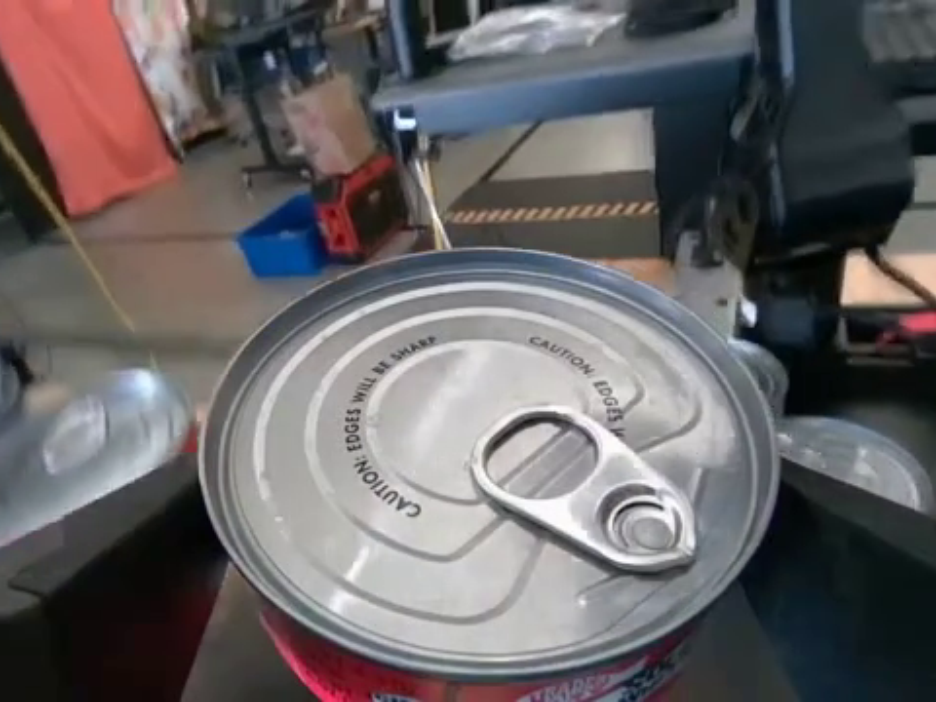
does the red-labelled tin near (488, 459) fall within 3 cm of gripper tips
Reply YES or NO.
YES.
